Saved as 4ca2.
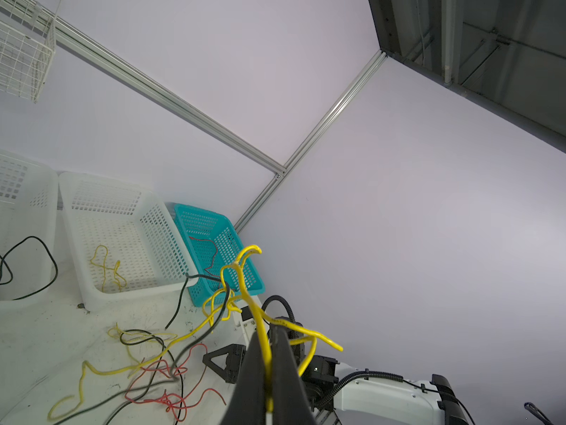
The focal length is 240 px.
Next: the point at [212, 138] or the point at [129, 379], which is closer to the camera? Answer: The point at [129, 379] is closer.
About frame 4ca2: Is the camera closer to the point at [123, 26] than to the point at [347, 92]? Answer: Yep.
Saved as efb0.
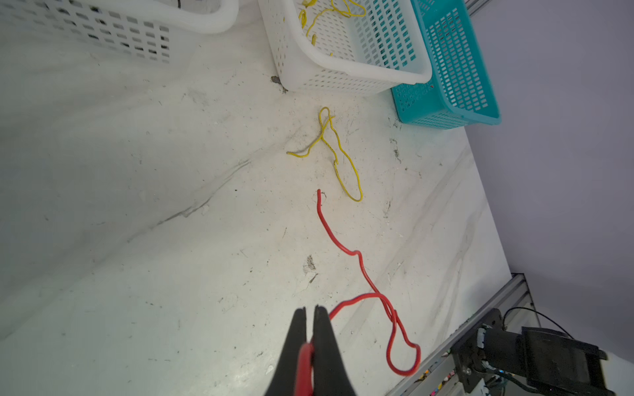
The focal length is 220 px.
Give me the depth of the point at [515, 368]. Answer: It's 37.1 cm away.
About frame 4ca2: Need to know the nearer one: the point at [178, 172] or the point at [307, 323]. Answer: The point at [178, 172], it seems.
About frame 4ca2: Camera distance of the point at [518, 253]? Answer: The point at [518, 253] sits about 65.1 cm away.
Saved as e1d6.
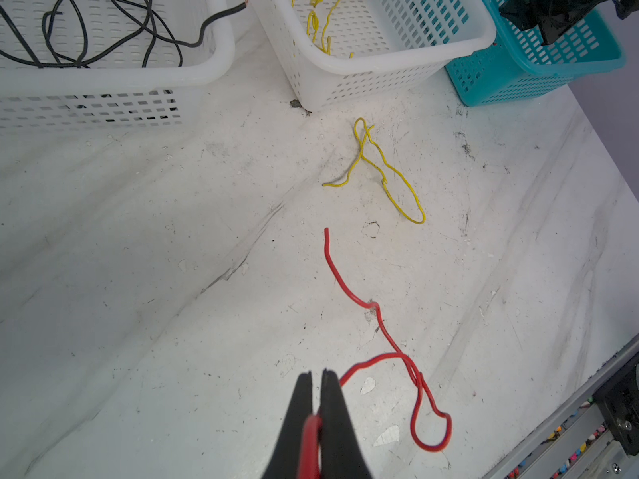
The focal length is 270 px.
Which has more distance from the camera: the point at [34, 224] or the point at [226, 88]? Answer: The point at [226, 88] is the farther one.
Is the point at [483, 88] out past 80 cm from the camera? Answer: Nope.
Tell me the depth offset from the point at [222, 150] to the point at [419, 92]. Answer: It's 11.6 cm deeper.
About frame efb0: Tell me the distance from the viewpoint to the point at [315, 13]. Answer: Close to 39.4 cm.
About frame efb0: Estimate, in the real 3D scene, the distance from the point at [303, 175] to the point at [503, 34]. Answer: 72.3 cm
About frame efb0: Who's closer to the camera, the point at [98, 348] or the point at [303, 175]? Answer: The point at [98, 348] is closer.
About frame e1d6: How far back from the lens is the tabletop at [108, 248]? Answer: The tabletop at [108, 248] sits about 23.7 cm away.
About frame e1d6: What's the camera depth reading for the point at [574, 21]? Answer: About 34.6 cm.
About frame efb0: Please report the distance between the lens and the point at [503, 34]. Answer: About 61.0 cm from the camera.
